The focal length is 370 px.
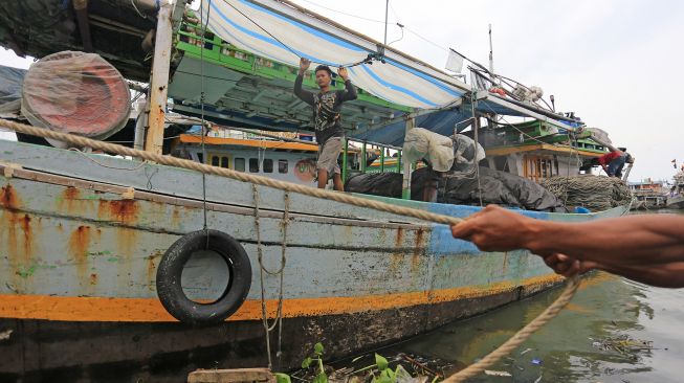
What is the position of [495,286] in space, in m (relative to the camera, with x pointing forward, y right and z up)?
(5.75, 2.40, -1.48)

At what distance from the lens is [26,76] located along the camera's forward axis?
2.74 m

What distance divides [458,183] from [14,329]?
5823 millimetres

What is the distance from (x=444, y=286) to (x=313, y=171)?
5.67m

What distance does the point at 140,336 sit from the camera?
9.97ft

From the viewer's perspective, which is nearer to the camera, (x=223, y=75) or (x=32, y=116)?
(x=32, y=116)

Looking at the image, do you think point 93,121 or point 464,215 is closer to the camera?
point 93,121

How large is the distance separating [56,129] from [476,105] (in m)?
5.51

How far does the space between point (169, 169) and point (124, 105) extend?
0.68 meters

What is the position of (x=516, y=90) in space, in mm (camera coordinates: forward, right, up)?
(9234, 4385, 2534)

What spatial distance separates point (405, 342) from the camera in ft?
14.9

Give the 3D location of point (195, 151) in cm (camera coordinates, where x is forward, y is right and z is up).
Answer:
(918, -365, 100)

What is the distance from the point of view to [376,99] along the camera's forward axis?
6.20 m

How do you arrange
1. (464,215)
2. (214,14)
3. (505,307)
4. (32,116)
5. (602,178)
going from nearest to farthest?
(32,116) < (214,14) < (464,215) < (505,307) < (602,178)

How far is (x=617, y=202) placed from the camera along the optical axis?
31.3 ft

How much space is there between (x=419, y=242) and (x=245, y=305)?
214 centimetres

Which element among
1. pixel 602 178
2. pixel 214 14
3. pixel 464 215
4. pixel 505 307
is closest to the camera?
pixel 214 14

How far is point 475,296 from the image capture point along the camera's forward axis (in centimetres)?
537

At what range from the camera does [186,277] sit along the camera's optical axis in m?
3.18

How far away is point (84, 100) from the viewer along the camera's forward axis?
2945mm

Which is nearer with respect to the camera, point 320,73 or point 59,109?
point 59,109

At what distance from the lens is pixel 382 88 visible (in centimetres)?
520

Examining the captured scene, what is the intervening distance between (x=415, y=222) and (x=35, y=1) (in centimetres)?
450
